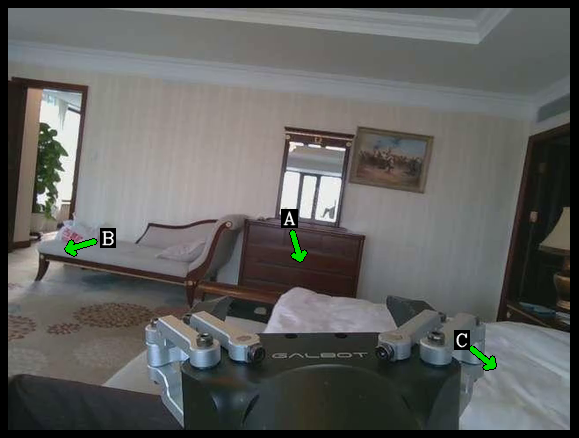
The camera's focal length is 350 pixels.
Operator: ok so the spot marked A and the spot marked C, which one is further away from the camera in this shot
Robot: spot marked A
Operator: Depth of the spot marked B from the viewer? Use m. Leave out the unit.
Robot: 3.15
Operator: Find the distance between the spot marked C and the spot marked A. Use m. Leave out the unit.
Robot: 2.14
